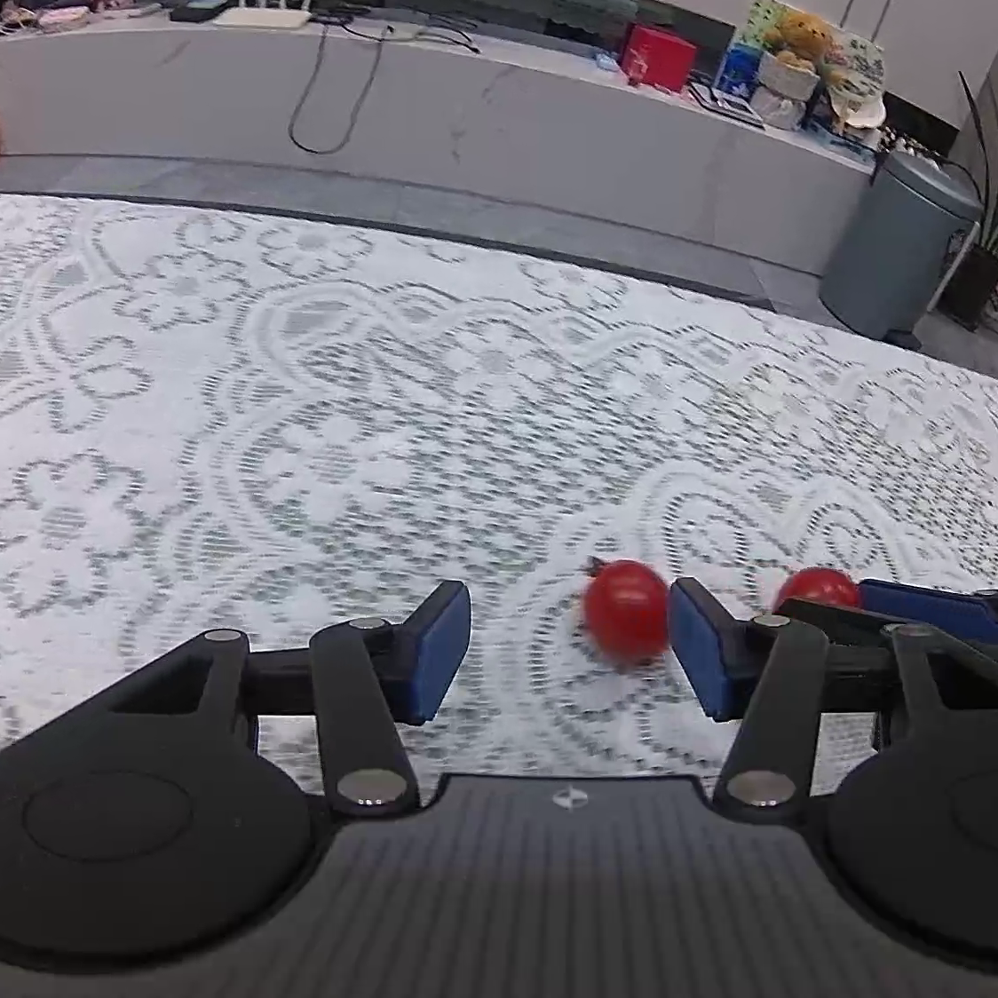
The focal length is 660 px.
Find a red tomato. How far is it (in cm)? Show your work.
Position in the image: (627, 622)
Endpoints: (625, 560), (625, 662)
Span in pixels = 662 - 560 = 102 px
Physical span ≈ 3.1 cm
Depth = focal length · physical span / span in pixels = 660 · 3.1 / 102 = 20.1 cm
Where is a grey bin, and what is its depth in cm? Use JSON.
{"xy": [883, 270], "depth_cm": 132.0}
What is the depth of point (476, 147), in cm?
129.1
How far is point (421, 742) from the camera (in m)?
0.162
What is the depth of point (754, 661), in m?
0.102
